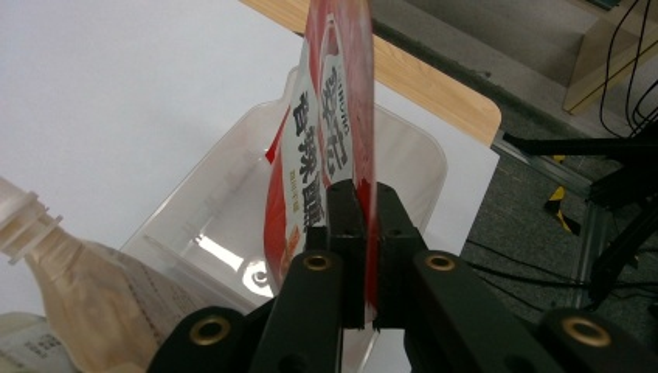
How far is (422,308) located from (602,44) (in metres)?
1.74

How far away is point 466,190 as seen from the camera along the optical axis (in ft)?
1.04

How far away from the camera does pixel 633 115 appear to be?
1258 millimetres

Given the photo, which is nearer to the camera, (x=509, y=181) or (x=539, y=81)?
(x=509, y=181)

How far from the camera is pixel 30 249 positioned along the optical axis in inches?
3.70

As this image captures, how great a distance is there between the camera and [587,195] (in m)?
1.16

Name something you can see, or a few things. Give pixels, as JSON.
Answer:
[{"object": "thin red foil", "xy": [342, 140]}]

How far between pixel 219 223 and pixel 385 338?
0.15 m

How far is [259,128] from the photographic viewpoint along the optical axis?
0.27 m

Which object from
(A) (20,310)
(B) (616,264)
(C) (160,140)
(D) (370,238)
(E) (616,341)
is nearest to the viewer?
(E) (616,341)

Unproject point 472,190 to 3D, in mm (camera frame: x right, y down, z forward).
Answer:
(137, 4, 320)

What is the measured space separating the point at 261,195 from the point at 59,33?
257mm

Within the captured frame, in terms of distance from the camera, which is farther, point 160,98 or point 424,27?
point 424,27

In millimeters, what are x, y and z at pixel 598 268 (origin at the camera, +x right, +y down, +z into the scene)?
(810, 246, 1003)

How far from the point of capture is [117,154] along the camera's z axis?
0.902ft

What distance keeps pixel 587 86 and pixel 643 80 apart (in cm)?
23.2

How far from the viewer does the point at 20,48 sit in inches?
12.05

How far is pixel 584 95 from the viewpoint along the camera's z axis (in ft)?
4.04
